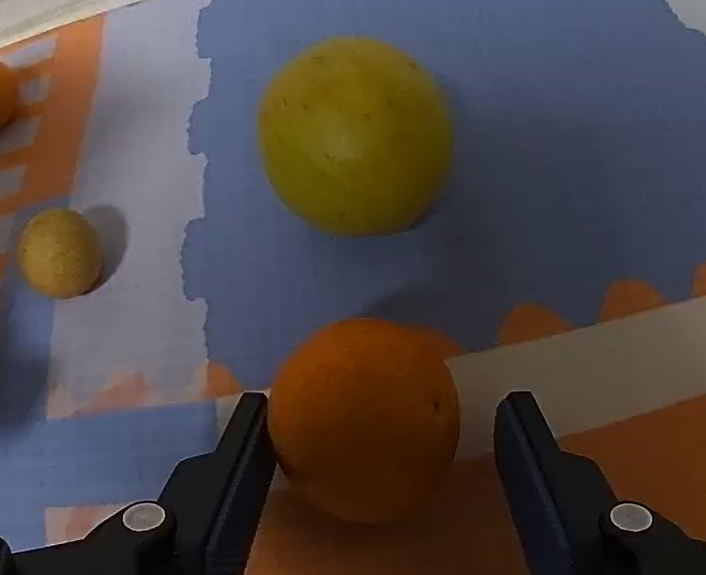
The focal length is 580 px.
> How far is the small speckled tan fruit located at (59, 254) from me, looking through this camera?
Approximately 0.147 meters.
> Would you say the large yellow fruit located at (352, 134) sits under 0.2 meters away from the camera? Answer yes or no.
Yes.
